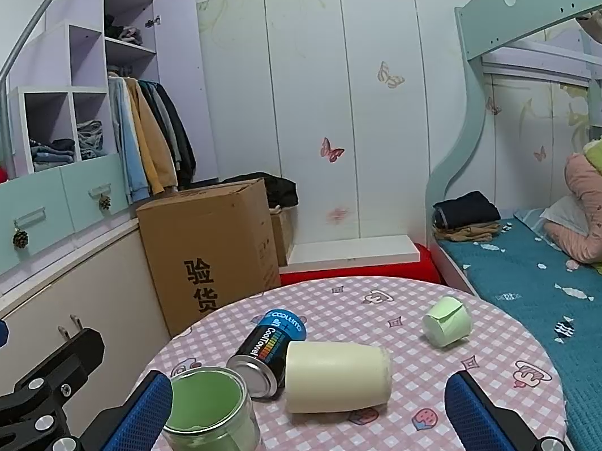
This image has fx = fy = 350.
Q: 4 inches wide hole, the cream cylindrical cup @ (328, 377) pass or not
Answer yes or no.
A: yes
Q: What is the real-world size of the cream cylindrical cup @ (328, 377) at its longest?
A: close to 4.1 inches
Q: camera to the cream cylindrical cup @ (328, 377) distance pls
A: Close to 13.0 inches.
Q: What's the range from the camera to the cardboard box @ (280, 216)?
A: Estimated at 64.2 inches.
